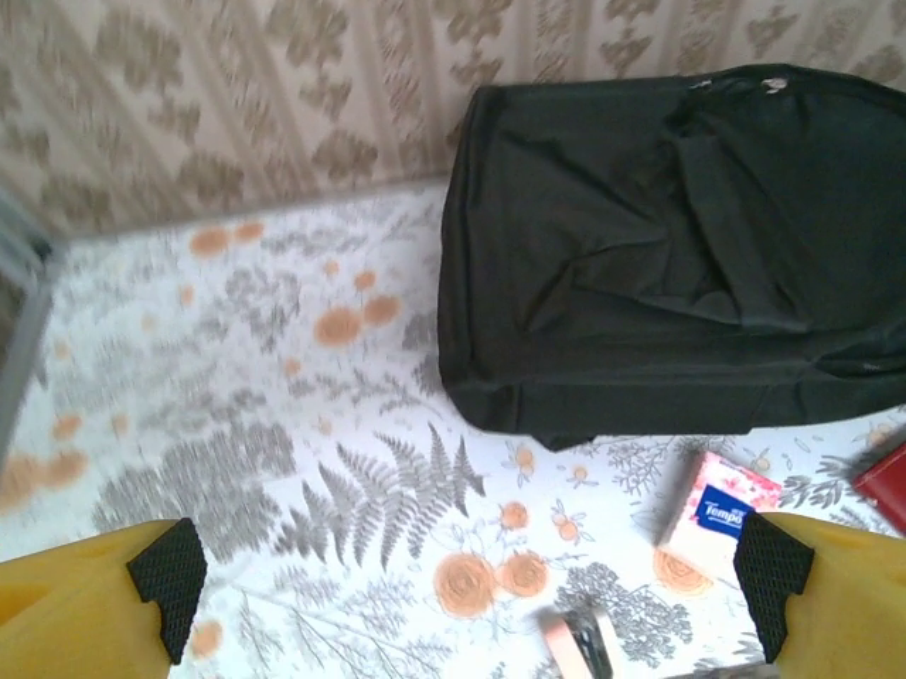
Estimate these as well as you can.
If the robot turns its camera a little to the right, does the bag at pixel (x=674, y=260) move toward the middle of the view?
Yes.

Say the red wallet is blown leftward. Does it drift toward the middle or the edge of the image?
The middle.

